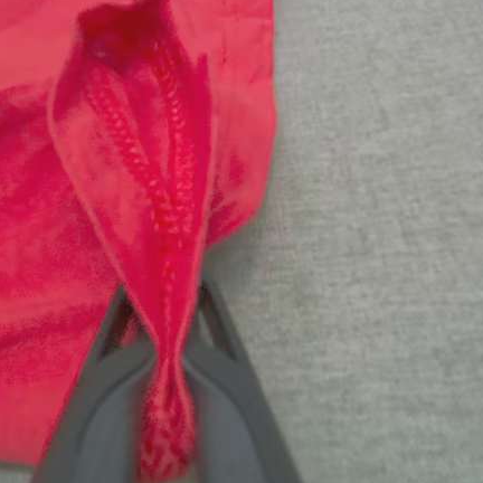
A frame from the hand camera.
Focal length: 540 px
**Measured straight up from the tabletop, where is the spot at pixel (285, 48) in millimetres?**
0 mm

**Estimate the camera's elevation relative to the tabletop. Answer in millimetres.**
110 mm

